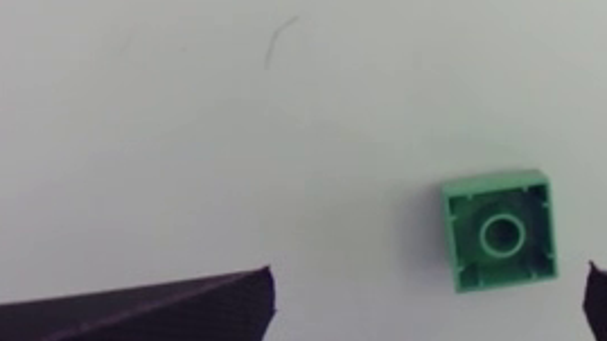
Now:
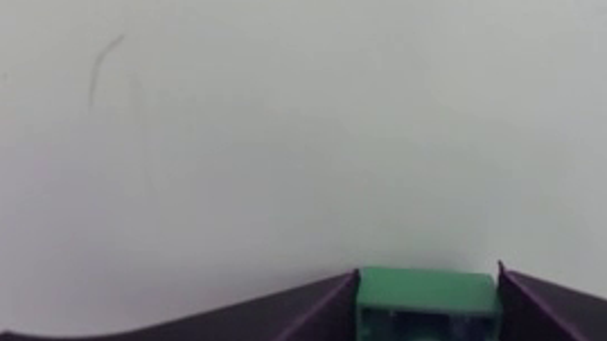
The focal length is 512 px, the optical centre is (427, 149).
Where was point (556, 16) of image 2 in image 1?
out of view
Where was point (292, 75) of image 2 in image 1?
[433, 46]
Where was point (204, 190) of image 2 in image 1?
[363, 134]
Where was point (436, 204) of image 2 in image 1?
[539, 139]
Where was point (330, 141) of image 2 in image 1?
[462, 93]
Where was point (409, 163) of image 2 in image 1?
[519, 108]
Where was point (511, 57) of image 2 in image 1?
[587, 31]
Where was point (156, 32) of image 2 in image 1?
[326, 16]
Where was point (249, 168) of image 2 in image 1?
[400, 115]
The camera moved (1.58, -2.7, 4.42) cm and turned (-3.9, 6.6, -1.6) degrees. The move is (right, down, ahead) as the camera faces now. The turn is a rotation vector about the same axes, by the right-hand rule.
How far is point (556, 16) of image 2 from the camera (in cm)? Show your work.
Match in image 1: out of view, so can't triangulate
Estimated depth ≈ 11.6 cm
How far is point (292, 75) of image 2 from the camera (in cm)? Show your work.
Match in image 1: (433, 46)
Lens distortion: small
With the camera's turn undone = (433, 46) rotated by (3.9, -6.6, 1.6) degrees = (377, 8)
Shift in x = 377 − 292 = 85 px
Pixels from centre = 377 − 427 = -50 px
Depth = (focal length × move right − pixels from centre × move ahead) / shift = (512 × 1.58 − (-50) × 4.42) / 85 = (808.96 − (-221)) / 85 = 1029.96 / 85 = 12.1 cm
